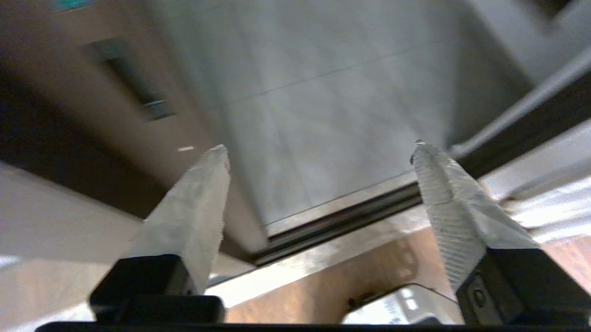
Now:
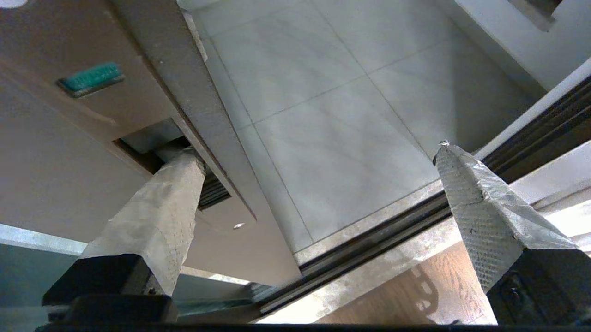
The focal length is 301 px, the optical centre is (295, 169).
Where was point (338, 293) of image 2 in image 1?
[328, 254]
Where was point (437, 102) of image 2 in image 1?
[438, 93]
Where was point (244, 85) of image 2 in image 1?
[259, 55]
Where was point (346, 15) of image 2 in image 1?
[363, 0]
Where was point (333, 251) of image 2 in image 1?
[327, 217]
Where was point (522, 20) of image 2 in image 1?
[526, 25]
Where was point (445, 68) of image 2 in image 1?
[450, 62]
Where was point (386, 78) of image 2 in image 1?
[394, 64]
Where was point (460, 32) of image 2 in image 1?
[468, 30]
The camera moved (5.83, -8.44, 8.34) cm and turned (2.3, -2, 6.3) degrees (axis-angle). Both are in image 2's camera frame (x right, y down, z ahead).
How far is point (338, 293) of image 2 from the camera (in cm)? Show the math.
In image 1: (328, 254)
Lens distortion: small
Corrected for the turn = (328, 254) rotated by (-2.3, 2, -6.3) degrees = (349, 263)
Shift in y = 263 − 293 = -30 px
Pixels from centre = 263 − 169 = 94 px
Depth = (focal length × move down − pixels from centre × move ahead) ÷ shift = (301 × (-8.44) − 94 × 8.34) ÷ (-30) = (-2540.44 − 783.96) ÷ (-30) = -3324.4 ÷ (-30) = 110.8 cm
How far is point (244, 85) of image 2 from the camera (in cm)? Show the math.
In image 1: (259, 55)
Lens distortion: small
Corrected for the turn = (259, 55) rotated by (-2.3, 2, -6.3) degrees = (259, 73)
Shift in x = 259 − 244 = 15 px
Pixels from centre = 259 − 295 = -36 px
Depth = (focal length × move right − pixels from centre × move ahead) ÷ shift = (301 × 5.83 − (-36) × 8.34) ÷ 15 = (1754.83 − (-300.24)) ÷ 15 = 2055.07 ÷ 15 = 137.0 cm
